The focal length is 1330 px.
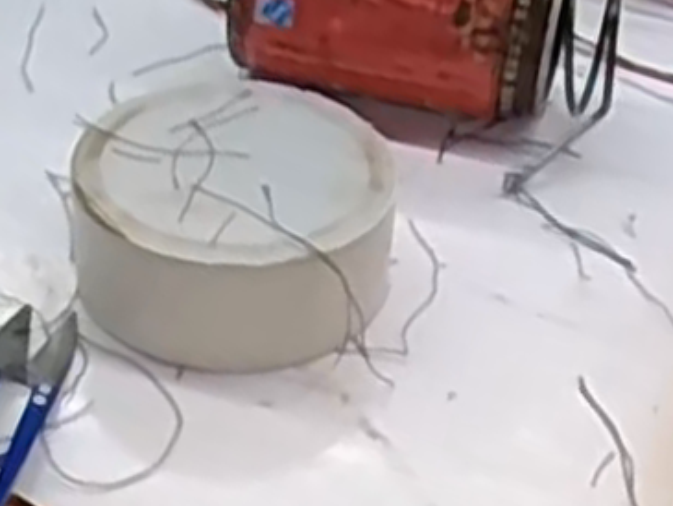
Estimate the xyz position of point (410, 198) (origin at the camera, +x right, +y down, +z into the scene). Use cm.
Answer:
(2.4, -1.8, 44.1)

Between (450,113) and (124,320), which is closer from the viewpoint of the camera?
(124,320)

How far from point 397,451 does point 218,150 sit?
103mm

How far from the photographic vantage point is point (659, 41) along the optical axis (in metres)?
0.544

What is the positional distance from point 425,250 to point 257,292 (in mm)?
79

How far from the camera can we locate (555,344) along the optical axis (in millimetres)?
383

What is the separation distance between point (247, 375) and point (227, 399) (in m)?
0.011

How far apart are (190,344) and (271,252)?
0.039 metres

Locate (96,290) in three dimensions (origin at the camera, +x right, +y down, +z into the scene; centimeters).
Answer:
(-6.9, 1.1, 38.6)

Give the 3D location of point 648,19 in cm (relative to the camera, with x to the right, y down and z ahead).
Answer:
(13.2, -9.8, 55.8)

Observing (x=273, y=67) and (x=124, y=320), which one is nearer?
(x=124, y=320)

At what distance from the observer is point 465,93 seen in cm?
45.7

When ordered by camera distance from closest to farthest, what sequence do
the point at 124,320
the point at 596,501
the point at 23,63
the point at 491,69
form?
1. the point at 596,501
2. the point at 124,320
3. the point at 491,69
4. the point at 23,63

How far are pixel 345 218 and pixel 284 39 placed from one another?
0.394 ft

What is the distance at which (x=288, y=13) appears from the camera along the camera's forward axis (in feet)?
1.495

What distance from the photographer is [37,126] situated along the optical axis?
46.0 cm

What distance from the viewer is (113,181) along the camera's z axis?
0.368 metres

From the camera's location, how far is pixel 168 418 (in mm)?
349

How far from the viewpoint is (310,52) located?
0.461 meters

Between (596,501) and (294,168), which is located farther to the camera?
(294,168)

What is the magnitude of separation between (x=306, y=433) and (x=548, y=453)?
0.208 ft

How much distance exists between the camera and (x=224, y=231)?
35.5 cm

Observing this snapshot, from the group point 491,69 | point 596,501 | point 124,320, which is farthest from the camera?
point 491,69
